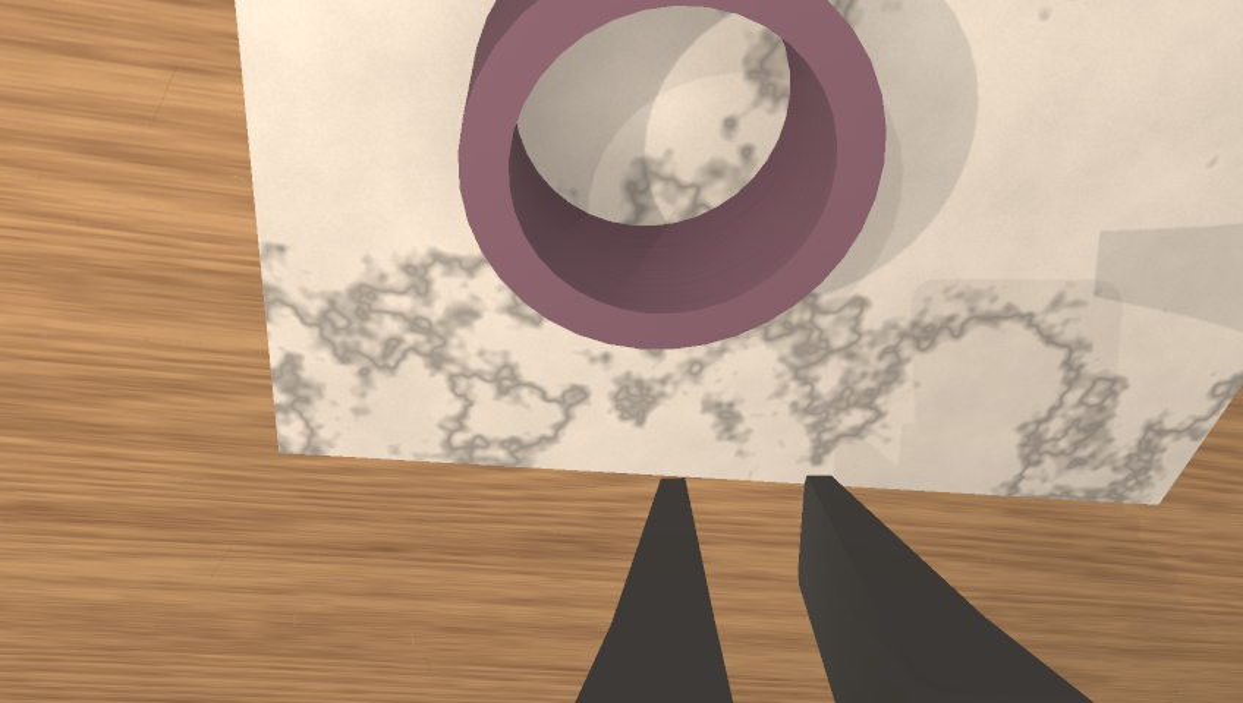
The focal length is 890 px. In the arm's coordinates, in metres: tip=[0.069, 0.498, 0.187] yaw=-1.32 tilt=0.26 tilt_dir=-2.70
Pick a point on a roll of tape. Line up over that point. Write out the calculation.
Roll of tape: at (698, 255)
Where the gripper would land: (637, 102)
Offset right in the picture ≈ 0.015 m
Offset up in the picture ≈ -0.036 m
Picture right, in the arm's axes = (cos(yaw), sin(yaw)) = (cos(-1.32), sin(-1.32)) = (0.248, -0.969)
Picture up, in the arm's axes = (-sin(yaw), cos(yaw)) = (0.969, 0.248)
Move = offset right · picture right + offset up · picture up = 0.015 · (0.248, -0.969) + (-0.036) · (0.969, 0.248) = (-0.031, -0.023) m
Target = tip + move = (0.069, 0.498) + (-0.031, -0.023) = (0.038, 0.475) m
Length of the move = √((-0.031)² + (-0.023)²) = 0.039 m
Lined up already (within 0.02 m)? 0.039 ≥ 0.02, so no
